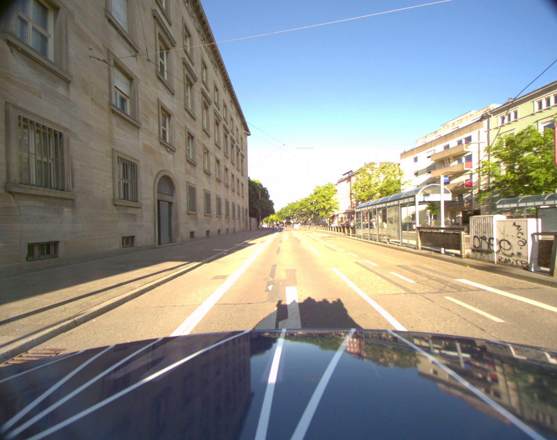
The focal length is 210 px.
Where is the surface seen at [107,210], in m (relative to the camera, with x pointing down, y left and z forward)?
(-0.39, 7.17, 8.83)

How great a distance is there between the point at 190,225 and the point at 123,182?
6.86m

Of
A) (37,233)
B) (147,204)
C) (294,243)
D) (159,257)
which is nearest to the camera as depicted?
(37,233)

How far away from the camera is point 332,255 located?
10.1 m

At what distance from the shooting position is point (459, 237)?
6.92m

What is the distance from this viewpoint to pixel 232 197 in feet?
96.0

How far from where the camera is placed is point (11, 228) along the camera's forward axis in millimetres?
5784

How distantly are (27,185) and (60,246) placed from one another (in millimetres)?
2039

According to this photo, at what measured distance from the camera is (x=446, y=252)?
359 inches

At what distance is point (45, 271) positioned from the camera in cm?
652

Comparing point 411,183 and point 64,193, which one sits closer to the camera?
point 64,193

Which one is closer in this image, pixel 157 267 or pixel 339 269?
pixel 339 269

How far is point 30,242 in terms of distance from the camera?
20.3ft

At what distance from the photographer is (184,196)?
15.5 metres

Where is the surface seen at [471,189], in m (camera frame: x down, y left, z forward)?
(-4.48, -28.54, 29.67)

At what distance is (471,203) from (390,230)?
92.6 feet

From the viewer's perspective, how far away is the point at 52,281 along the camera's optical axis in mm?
5878

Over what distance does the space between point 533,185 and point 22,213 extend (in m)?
35.6

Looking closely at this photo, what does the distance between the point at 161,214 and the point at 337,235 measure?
16.6 meters

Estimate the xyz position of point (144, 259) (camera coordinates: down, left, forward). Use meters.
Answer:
(1.77, 5.99, 9.30)

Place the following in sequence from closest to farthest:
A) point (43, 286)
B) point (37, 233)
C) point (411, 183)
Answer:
point (43, 286)
point (37, 233)
point (411, 183)

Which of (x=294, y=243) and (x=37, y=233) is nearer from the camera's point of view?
(x=37, y=233)

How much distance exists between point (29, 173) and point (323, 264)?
9.95 m
